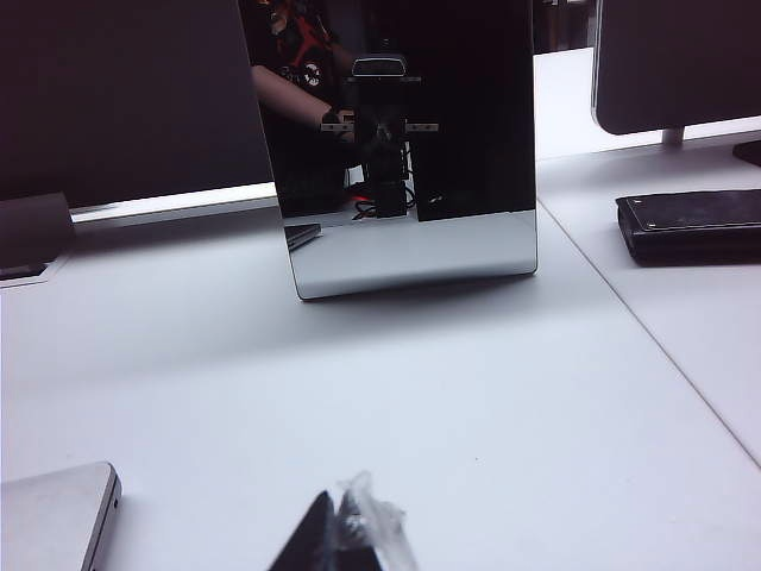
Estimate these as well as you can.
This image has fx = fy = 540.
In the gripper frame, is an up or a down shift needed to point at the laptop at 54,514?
down
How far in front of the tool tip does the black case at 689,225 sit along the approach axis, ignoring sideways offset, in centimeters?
32.9 centimeters
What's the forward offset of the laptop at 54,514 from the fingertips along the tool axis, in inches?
3.8 inches
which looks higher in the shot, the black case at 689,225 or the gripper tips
the black case at 689,225
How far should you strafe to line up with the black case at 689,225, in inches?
right: 9.4 inches
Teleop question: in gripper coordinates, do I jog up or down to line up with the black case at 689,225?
down
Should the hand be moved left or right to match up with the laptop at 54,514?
left
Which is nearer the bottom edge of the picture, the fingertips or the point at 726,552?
the point at 726,552
